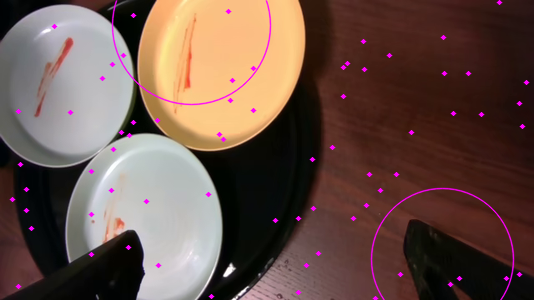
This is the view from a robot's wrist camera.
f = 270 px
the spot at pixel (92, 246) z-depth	11.9 inches
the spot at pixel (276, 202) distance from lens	10.0 inches
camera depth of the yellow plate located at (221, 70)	10.6 inches
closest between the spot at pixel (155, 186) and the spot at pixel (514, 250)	the spot at pixel (514, 250)
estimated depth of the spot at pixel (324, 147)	9.9 inches
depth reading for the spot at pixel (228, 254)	10.2 inches
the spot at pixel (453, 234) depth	8.5 inches
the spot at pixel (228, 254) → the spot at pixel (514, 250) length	9.1 inches
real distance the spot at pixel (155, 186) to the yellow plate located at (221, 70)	5.6 inches
